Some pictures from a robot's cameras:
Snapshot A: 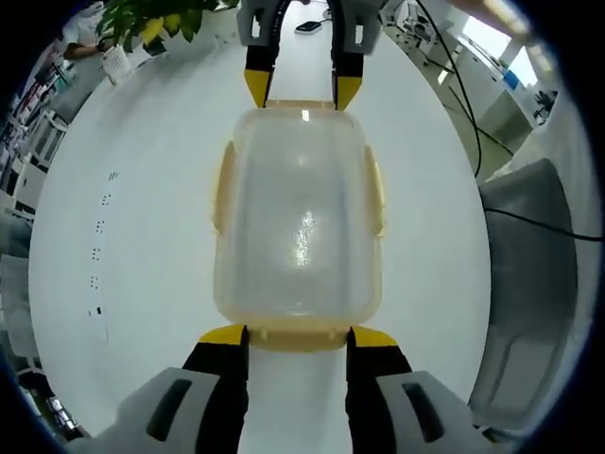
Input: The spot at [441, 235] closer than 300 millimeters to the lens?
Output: yes
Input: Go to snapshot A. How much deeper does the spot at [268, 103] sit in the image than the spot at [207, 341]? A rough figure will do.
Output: 68 millimeters
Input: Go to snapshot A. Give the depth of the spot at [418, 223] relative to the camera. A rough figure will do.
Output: 204 millimeters
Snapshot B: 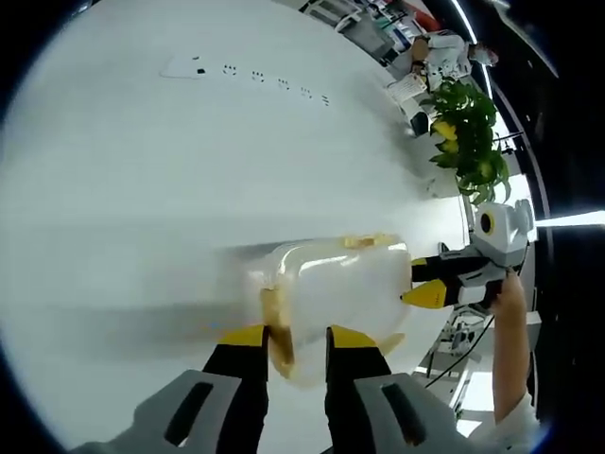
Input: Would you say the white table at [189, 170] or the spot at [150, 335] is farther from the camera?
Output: the white table at [189, 170]
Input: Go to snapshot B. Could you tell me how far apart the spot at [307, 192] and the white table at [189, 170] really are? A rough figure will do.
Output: 132 millimeters
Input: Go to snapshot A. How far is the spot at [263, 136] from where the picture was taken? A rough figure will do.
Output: 197 millimeters
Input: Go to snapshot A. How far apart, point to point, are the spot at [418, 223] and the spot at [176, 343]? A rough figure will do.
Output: 306 millimeters
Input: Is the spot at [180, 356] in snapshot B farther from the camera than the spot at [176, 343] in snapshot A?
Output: no
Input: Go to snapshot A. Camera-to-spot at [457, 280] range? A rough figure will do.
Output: 190 millimeters
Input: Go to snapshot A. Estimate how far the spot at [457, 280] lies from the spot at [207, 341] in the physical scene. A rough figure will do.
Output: 269 millimeters
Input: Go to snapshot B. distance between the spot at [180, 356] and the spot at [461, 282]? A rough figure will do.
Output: 278 millimeters
